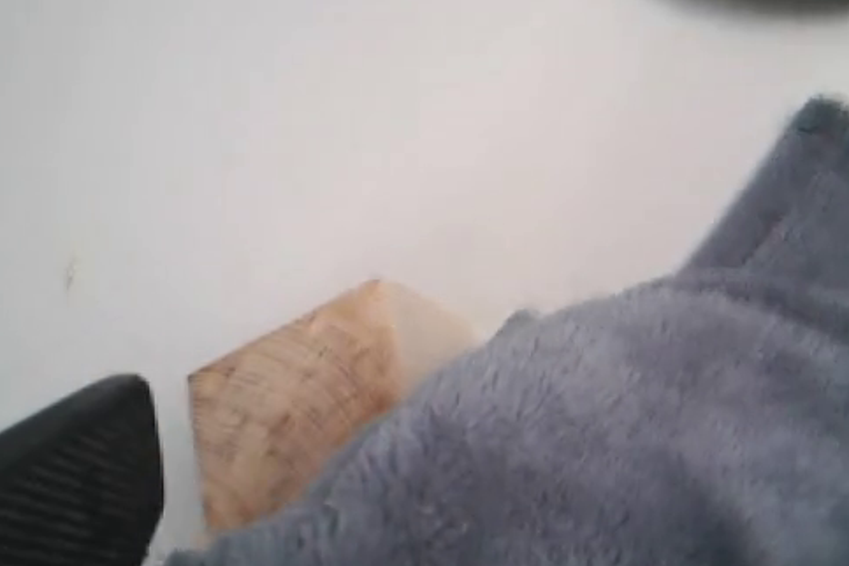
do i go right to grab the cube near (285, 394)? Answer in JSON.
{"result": false}
